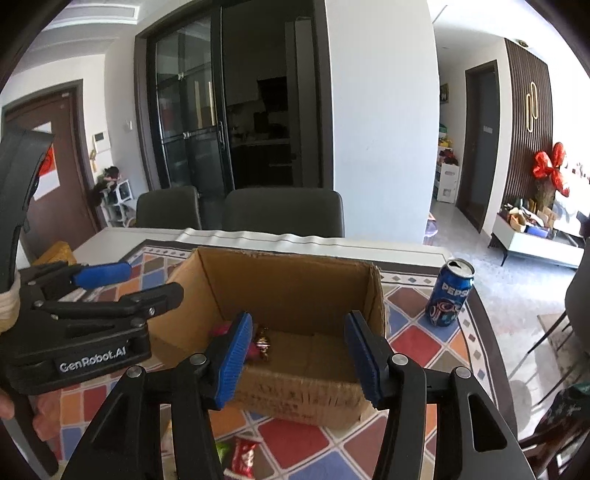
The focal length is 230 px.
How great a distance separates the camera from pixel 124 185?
5.178ft

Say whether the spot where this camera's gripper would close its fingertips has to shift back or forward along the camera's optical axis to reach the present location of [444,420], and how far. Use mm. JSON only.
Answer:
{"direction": "back", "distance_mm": 75}

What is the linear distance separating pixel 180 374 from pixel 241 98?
12.605 feet

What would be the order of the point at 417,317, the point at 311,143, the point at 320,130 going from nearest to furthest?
1. the point at 417,317
2. the point at 320,130
3. the point at 311,143

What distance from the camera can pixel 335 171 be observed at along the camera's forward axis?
1221 millimetres

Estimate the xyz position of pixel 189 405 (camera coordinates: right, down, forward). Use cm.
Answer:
(-3.4, 4.7, 5.4)

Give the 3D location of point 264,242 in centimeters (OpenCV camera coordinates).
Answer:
(-9.0, -3.3, 60.3)

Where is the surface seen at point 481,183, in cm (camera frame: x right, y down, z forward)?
(236.0, -91.5, 212.8)

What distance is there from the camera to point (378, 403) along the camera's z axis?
0.214 feet

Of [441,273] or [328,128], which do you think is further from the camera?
[328,128]

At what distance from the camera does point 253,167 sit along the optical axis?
3305 millimetres

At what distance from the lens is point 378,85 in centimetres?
89.4

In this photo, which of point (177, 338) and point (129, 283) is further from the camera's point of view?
point (129, 283)

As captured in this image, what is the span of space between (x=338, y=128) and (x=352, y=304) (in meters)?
1.105

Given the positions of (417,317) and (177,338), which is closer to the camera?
(177,338)

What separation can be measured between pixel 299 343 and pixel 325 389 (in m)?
0.193

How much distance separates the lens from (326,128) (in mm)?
1096

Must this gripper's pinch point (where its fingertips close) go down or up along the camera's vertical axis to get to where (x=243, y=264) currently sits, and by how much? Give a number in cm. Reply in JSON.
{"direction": "up", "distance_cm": 2.4}

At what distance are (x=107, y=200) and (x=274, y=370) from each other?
228.8 centimetres

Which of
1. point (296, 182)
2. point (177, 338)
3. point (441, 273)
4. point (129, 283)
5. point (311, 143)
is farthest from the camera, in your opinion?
point (296, 182)

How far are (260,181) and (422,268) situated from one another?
3.279 metres

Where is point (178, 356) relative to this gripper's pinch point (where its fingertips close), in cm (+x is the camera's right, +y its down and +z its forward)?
(-10.9, 5.6, 4.1)

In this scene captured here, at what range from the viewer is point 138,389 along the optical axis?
0.055 meters

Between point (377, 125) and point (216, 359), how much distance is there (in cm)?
127.7

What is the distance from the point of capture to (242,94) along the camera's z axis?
282.0cm

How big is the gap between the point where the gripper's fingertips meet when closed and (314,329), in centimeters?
20.8

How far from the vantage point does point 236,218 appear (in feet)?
2.231
